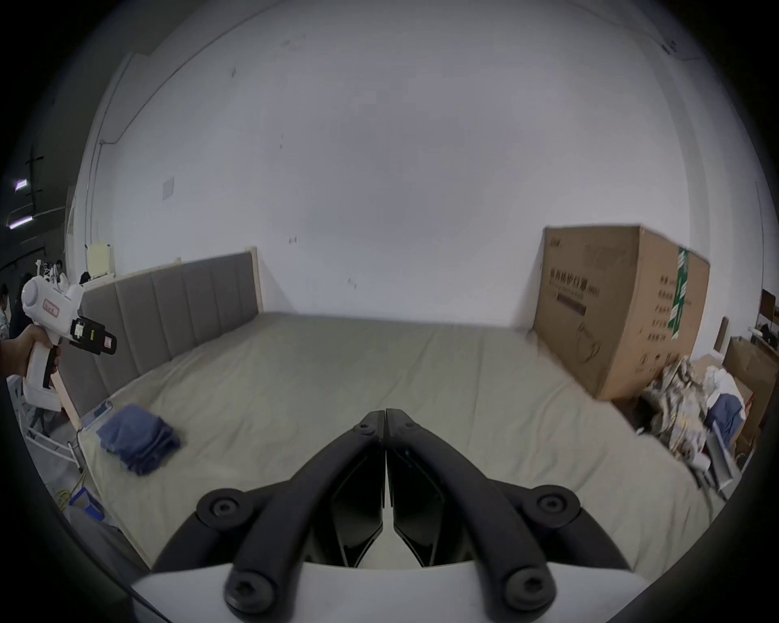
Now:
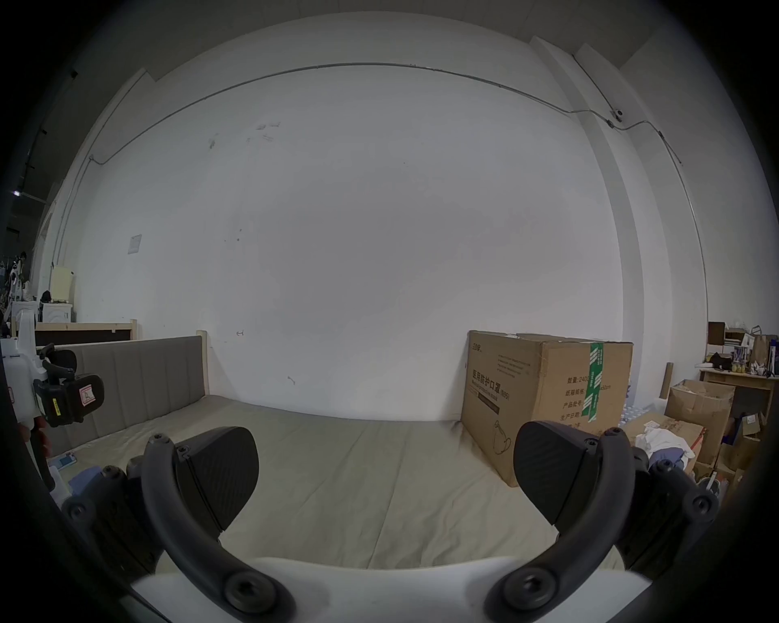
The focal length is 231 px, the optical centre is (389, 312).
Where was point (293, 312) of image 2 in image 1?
[350, 209]
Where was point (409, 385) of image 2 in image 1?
[481, 285]
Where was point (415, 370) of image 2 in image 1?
[489, 268]
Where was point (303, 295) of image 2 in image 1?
[361, 190]
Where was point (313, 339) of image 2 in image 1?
[374, 236]
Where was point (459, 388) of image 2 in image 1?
[534, 292]
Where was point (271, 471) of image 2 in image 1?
[334, 377]
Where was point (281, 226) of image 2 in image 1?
[328, 126]
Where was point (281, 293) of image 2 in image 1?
[336, 191]
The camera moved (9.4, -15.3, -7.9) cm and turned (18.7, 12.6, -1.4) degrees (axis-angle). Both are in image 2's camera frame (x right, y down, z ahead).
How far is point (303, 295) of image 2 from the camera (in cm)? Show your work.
In image 1: (361, 190)
Lens distortion: too large to triangulate
Depth ≈ 114.5 cm
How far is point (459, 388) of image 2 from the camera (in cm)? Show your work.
In image 1: (534, 292)
Lens distortion: too large to triangulate
Depth ≈ 115.0 cm
